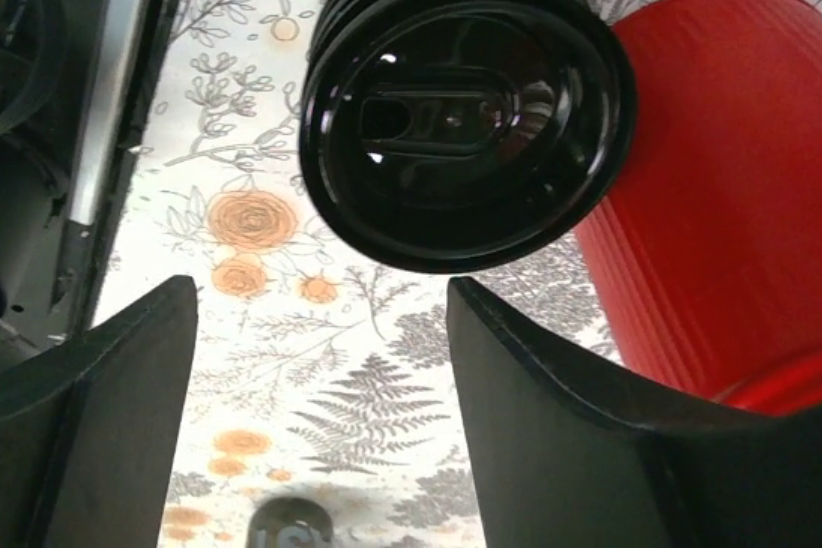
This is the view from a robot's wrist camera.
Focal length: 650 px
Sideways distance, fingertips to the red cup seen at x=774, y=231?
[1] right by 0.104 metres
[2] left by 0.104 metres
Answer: [1]
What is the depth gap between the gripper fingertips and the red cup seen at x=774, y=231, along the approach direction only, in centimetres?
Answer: 0.7 centimetres
